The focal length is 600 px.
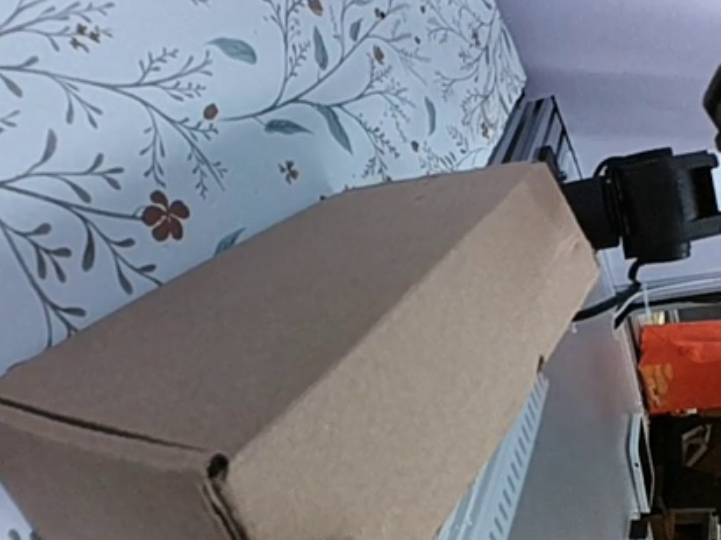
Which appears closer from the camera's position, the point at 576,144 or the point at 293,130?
the point at 293,130

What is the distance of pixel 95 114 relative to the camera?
0.17 m

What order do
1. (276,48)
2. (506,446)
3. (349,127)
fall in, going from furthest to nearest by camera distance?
(506,446) → (349,127) → (276,48)

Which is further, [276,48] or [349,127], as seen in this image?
[349,127]

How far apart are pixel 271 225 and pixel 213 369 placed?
0.13m

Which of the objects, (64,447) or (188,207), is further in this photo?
(188,207)

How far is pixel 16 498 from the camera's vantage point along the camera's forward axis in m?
0.12

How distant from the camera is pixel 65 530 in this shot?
0.371 ft

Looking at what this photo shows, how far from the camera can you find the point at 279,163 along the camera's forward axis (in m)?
0.24

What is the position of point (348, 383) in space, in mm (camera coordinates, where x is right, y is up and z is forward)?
(-2, -19, 97)

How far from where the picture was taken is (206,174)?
0.678 ft

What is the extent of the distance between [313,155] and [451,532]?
0.21 m

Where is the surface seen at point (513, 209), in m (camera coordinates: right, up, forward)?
(0.045, 0.018, 0.172)

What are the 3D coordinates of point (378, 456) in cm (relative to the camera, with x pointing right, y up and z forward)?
(0.3, -3.3, 10.1)

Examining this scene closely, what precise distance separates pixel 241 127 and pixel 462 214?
0.10m

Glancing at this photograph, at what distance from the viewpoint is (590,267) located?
0.22 m

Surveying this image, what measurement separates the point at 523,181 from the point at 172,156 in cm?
11.7

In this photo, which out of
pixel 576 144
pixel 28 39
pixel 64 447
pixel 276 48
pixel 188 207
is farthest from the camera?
pixel 576 144

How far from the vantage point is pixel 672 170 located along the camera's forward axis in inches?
15.83

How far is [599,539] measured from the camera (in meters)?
0.55

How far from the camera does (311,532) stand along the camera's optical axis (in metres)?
0.09

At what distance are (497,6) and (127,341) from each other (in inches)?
22.92
